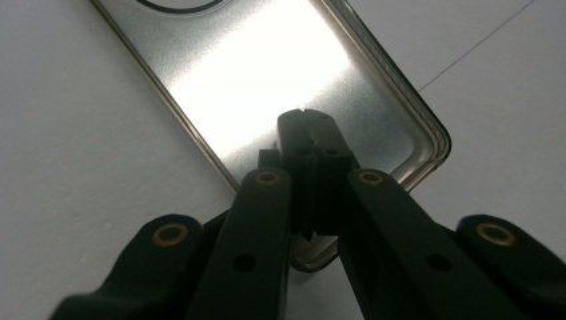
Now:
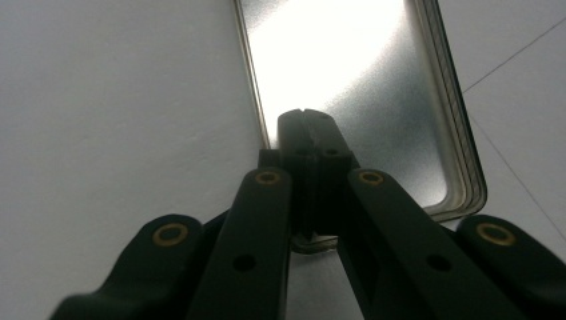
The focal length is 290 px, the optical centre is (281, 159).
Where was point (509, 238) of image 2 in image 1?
on the gripper
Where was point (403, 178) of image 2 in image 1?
hidden
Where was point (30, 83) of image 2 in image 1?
out of view
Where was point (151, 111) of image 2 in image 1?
[17, 172]
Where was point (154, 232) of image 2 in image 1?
on the gripper
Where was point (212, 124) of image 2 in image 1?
[90, 183]
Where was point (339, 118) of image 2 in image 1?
[232, 168]
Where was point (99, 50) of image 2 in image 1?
out of view
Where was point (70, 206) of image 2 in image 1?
out of view
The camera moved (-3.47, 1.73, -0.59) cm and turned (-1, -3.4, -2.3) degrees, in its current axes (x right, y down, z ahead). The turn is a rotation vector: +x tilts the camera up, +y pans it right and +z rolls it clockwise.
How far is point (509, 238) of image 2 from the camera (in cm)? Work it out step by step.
Same point in image 1: it moves with the camera, so can't triangulate
Depth by eye ≈ 5.9 cm
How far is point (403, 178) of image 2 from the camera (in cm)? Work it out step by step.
Same point in image 1: hidden, so can't triangulate
Depth by eye ≈ 11.3 cm
